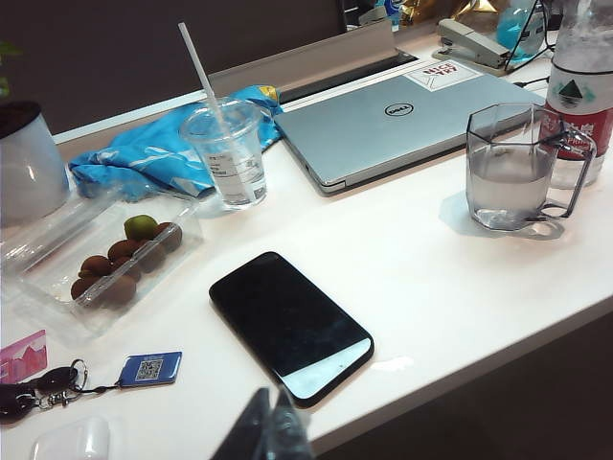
camera frame is x right, y down, z forward. where is the mug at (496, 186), in cm?
Answer:
(16.7, -4.1, 40.0)
Please state where the laptop is relative to the camera as three numbers (x, y, z) in cm, using axes x right, y down, z forward.
Answer:
(5.5, -12.8, 59.0)
Locate the phone in 3D relative to the camera. Output x, y, z in cm, where the axes are x right, y down, z forward.
Answer:
(-0.4, 9.4, 36.1)
